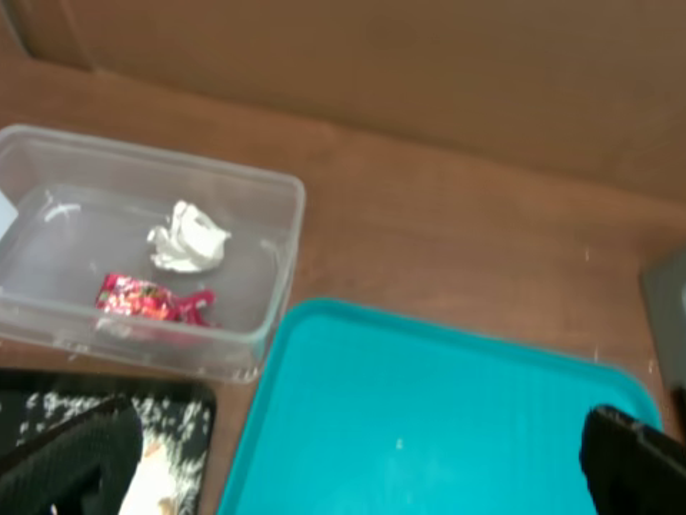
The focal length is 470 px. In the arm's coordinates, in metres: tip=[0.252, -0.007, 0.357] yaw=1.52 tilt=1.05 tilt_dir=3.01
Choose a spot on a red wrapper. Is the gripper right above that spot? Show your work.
Red wrapper: pixel (149, 298)
Going straight down, the gripper lands: below the image
Error right in the image ≈ -0.163 m
Error up in the image ≈ 0.200 m
Image right, in the arm's axes = (cos(yaw), sin(yaw)) = (cos(1.52), sin(1.52)) = (0.051, 0.999)
Image up, in the arm's axes = (-sin(yaw), cos(yaw)) = (-0.999, 0.051)
Move = error right × image right + error up × image up = -0.163 × (0.051, 0.999) + 0.200 × (-0.999, 0.051) = (-0.208, -0.153) m
Target = tip + move = (0.252, -0.007) + (-0.208, -0.153) = (0.044, -0.160) m
Distance to move = √((-0.208)² + (-0.153)²) = 0.258 m
Lined up (within 0.02 m)? 0.258 ≥ 0.02, so no
